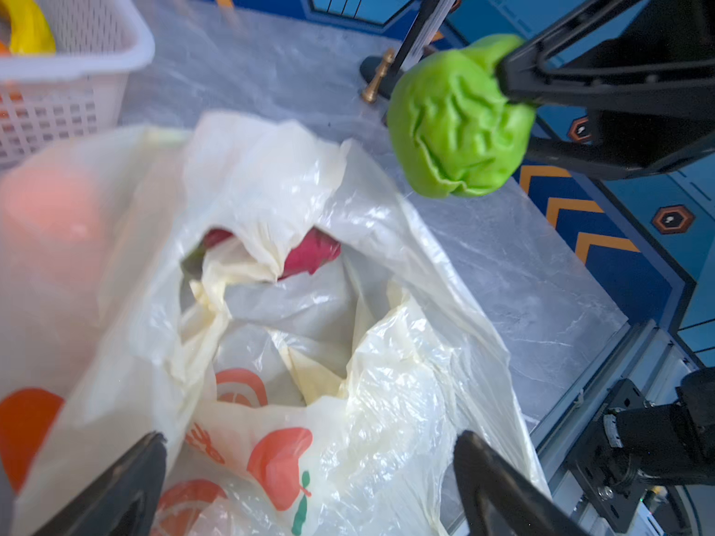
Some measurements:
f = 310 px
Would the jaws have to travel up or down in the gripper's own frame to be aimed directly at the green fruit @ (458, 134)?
up
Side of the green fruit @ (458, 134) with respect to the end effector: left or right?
right
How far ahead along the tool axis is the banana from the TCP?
around 28.7 cm
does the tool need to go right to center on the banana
no
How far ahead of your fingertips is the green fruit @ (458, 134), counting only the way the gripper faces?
around 8.8 cm
